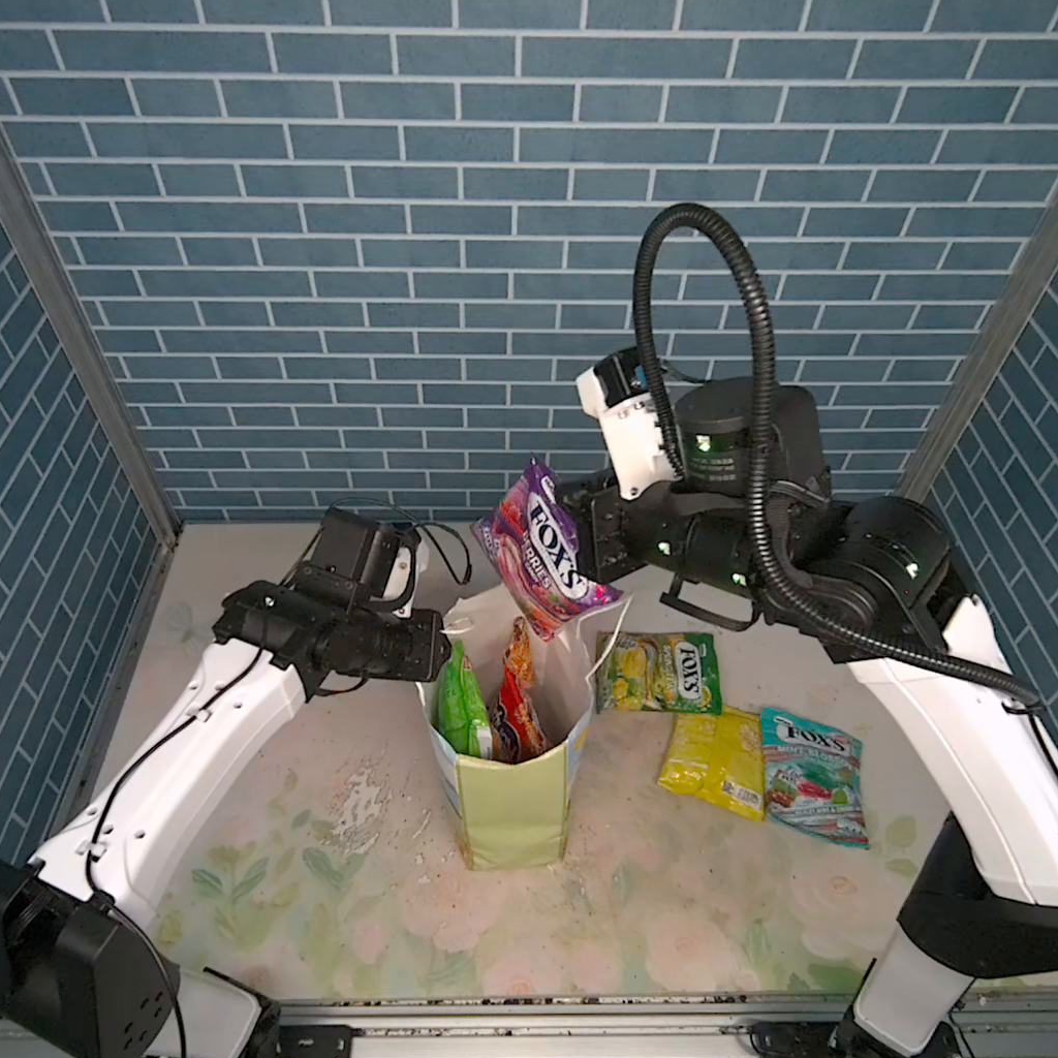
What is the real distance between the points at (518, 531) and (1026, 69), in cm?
72.0
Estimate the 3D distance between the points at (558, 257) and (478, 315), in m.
0.125
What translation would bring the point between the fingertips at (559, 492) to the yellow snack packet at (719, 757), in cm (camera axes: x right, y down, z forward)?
22.4, 28.4, 34.2
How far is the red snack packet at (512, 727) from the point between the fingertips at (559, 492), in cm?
34.4
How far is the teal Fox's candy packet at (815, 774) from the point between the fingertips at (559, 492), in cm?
53.8
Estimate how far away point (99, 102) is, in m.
0.797
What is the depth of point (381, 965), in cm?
81.9
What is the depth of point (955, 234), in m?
0.913
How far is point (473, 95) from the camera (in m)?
0.791
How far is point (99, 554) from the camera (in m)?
1.078
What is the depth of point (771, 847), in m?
0.903
